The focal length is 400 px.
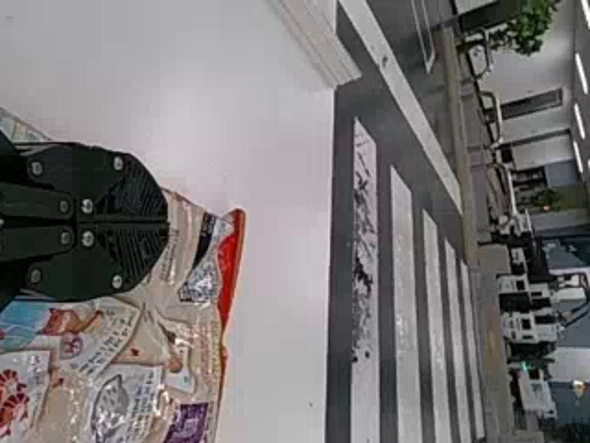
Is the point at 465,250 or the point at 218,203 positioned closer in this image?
the point at 218,203

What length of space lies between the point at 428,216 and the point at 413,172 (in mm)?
550

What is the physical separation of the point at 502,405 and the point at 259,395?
273.71 inches

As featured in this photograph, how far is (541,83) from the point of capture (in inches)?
416.84

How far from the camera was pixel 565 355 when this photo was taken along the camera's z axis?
37.589 feet

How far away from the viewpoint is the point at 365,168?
283.5cm

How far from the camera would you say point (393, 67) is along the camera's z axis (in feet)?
13.011

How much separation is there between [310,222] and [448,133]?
21.164 feet

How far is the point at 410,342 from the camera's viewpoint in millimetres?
3122

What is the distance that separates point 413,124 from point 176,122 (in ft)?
14.306

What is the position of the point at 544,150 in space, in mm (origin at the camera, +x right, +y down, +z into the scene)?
(7605, -2166, 12150)

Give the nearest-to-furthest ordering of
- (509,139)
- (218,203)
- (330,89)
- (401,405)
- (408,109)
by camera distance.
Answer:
1. (218,203)
2. (330,89)
3. (401,405)
4. (408,109)
5. (509,139)

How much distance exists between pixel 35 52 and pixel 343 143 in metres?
2.428

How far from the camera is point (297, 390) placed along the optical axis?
1.287 feet

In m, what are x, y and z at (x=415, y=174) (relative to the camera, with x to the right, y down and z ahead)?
(1.220, -0.477, 4.052)

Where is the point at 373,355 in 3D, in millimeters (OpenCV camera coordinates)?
(482, 823, 2468)

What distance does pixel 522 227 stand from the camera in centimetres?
859.6

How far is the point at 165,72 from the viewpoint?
30.3 cm

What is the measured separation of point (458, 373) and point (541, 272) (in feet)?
18.919

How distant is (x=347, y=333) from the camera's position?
2199 mm

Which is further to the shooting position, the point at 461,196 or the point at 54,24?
the point at 461,196

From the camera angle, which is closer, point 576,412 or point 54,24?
point 54,24

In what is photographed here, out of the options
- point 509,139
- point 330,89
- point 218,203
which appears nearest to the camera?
point 218,203
